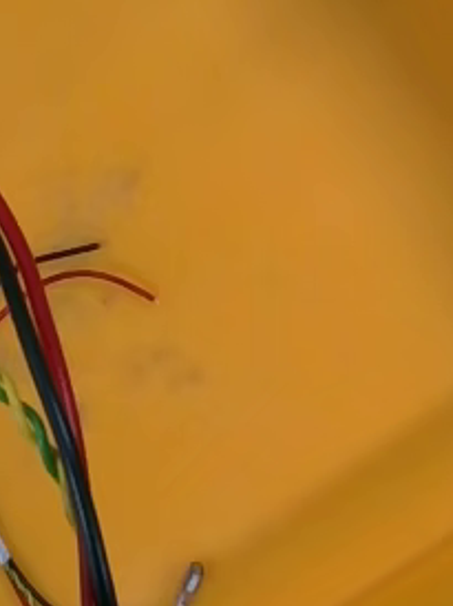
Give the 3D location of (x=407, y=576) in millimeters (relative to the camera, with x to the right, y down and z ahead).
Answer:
(60, 91, 294)

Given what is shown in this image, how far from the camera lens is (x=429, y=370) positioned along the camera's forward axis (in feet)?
0.916

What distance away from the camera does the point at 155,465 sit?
27.7 cm

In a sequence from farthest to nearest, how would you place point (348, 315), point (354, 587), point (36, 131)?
point (354, 587), point (348, 315), point (36, 131)

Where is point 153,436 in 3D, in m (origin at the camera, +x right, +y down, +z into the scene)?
(-0.023, 0.042, 0.275)

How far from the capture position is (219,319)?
0.268 metres

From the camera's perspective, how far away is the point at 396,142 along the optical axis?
0.261 m

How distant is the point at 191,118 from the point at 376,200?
0.194 feet

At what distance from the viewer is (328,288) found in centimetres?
26.9

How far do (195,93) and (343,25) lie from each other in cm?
4.4

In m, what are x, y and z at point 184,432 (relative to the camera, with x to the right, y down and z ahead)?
(-0.013, 0.041, 0.275)

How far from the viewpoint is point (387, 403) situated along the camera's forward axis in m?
0.280

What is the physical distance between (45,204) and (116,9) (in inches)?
2.24

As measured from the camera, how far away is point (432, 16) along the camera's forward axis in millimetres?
254

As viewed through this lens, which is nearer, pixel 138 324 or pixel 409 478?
pixel 138 324

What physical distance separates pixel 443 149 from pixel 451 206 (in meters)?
0.017

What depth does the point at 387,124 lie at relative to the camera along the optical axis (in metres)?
0.260

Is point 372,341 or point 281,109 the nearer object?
point 281,109

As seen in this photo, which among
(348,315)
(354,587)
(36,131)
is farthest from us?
(354,587)

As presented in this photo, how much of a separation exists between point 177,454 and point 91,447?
0.028 meters

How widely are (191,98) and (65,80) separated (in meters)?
0.036

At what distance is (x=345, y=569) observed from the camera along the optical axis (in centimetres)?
29.3
